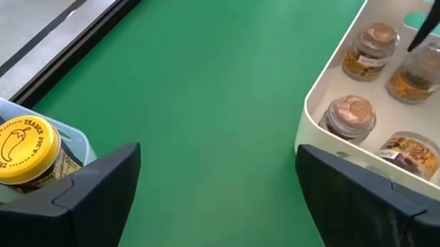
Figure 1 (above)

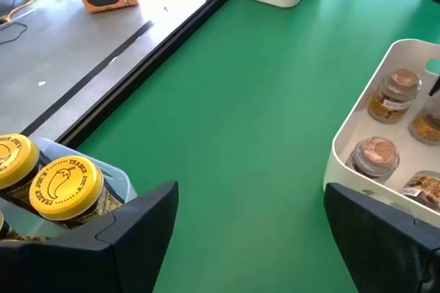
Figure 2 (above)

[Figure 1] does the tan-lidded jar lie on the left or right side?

right

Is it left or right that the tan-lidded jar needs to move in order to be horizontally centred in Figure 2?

left

